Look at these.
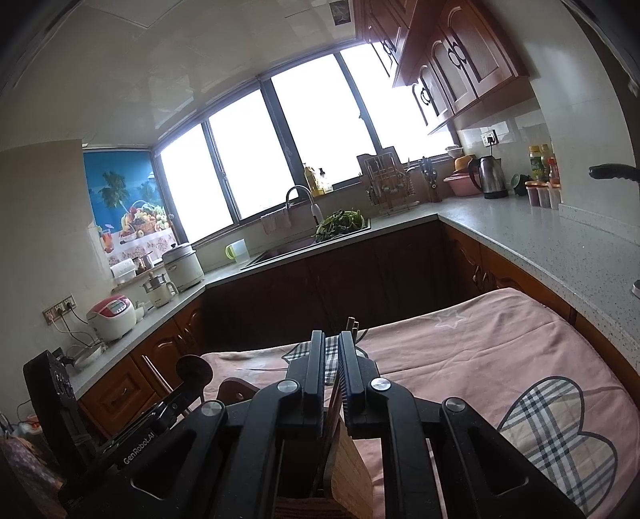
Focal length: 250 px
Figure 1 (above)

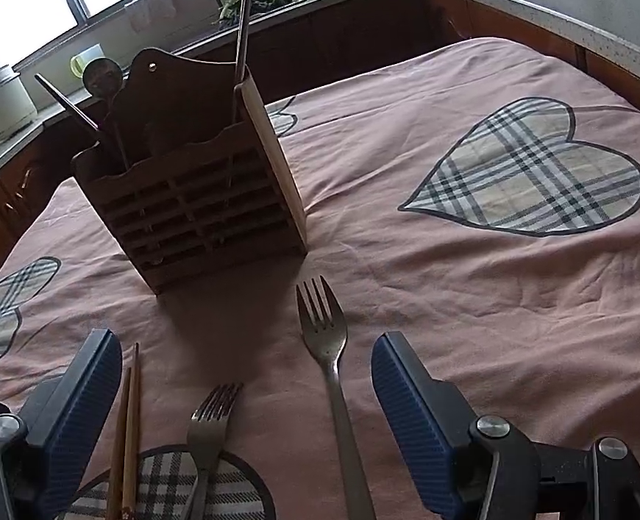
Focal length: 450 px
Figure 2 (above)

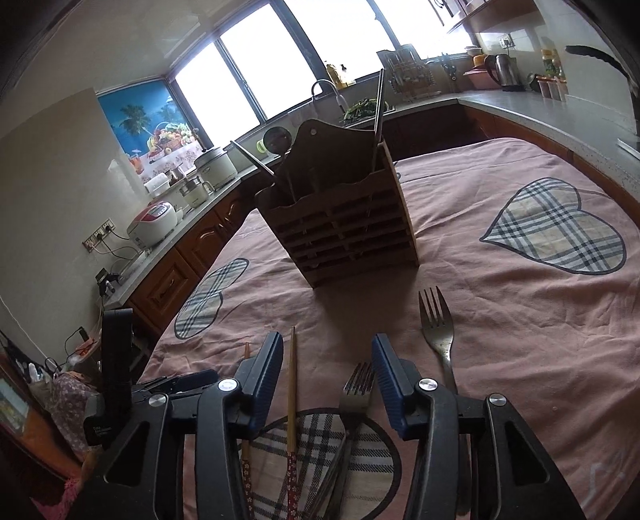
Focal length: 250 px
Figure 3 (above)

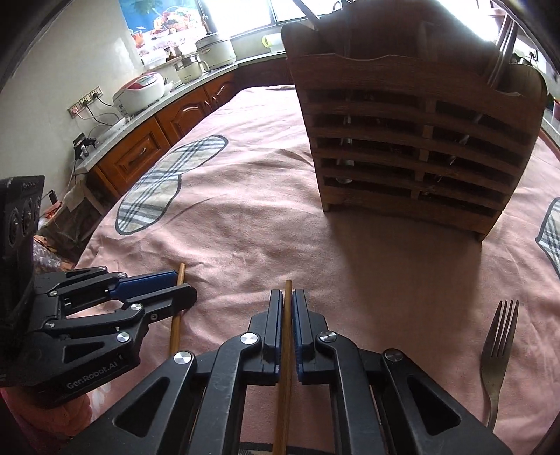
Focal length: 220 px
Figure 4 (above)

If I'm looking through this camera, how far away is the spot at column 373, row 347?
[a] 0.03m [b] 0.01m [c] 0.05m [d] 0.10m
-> d
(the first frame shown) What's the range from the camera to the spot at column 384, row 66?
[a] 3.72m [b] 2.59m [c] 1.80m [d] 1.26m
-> d
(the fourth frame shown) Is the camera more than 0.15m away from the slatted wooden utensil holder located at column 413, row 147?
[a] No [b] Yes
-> a
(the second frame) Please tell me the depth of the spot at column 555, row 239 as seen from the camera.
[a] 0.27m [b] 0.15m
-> a
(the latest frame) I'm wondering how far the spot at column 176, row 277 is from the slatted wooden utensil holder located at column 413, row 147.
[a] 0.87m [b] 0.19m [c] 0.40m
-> b
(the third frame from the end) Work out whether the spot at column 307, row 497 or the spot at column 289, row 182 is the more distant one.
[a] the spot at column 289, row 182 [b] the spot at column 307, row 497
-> a
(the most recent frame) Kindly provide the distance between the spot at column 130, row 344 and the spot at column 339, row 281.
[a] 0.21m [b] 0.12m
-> b
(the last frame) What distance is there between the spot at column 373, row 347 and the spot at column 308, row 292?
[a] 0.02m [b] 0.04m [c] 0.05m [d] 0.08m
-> c
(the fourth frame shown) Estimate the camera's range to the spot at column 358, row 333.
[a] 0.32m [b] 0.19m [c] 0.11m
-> c
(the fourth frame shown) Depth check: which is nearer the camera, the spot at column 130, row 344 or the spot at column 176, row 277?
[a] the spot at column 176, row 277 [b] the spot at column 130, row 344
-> b
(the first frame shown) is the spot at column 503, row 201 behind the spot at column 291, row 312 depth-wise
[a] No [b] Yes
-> a
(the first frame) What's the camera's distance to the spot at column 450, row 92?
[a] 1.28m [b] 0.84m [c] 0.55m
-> b
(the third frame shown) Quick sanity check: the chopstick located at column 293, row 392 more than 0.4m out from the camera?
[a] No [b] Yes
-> a
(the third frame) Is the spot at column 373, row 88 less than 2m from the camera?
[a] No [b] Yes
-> b
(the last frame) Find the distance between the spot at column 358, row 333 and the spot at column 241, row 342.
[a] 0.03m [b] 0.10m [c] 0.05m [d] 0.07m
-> d
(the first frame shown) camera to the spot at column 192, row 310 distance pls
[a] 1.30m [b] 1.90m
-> a
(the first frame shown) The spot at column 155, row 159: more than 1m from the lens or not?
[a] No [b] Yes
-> b
